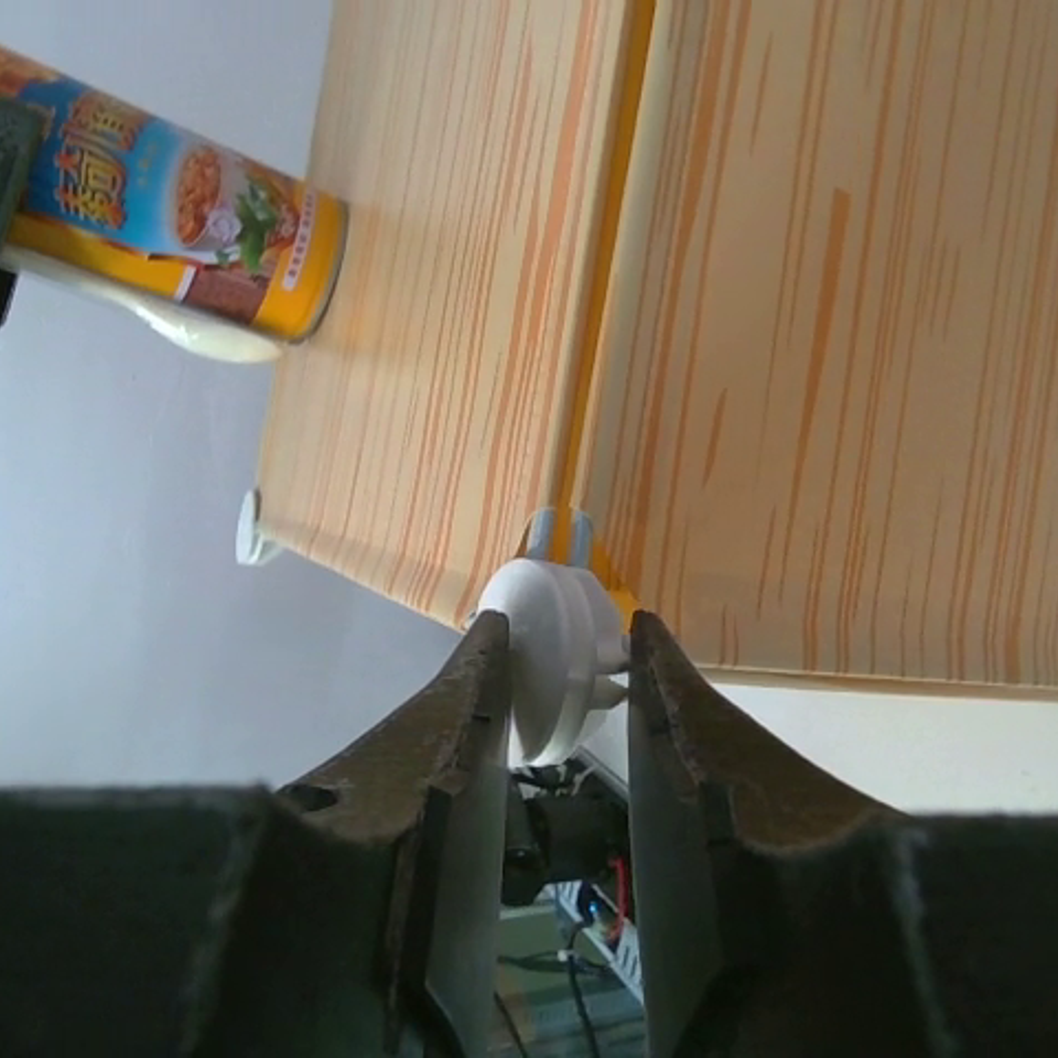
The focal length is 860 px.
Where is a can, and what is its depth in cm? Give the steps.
Pixel: (142, 203)
Opposite edges: (73, 265), (143, 110)
Apparent size = sqrt((143 - 73)^2 + (265 - 110)^2) = 170 px
True size: about 5.9 cm
Depth = focal length * true size / apparent size = 860 * 5.9 / 170 = 29.8 cm
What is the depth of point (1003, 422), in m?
0.20
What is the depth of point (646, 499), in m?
0.17
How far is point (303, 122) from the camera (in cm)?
74.7
